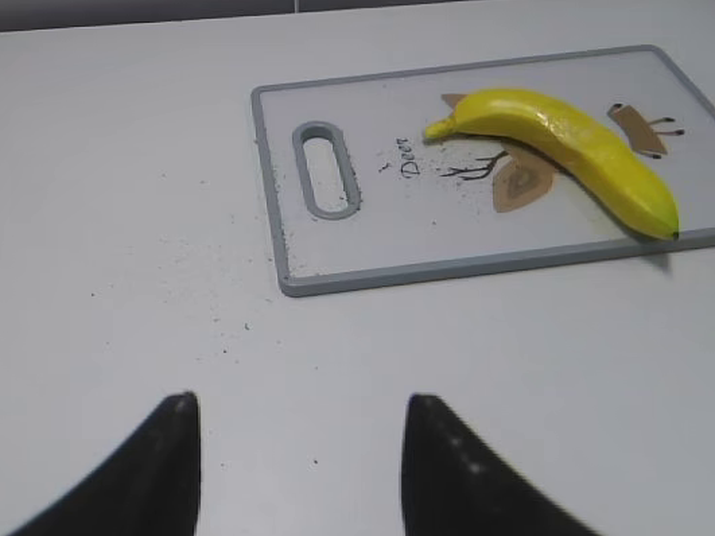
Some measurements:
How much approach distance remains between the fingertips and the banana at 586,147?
About 36 centimeters
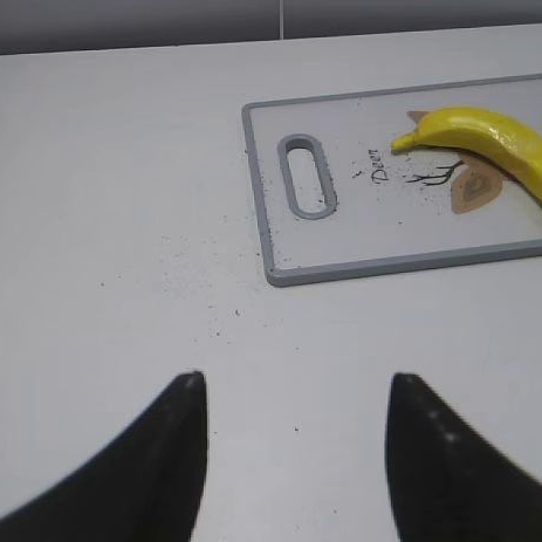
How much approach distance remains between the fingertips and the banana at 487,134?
About 39 centimeters
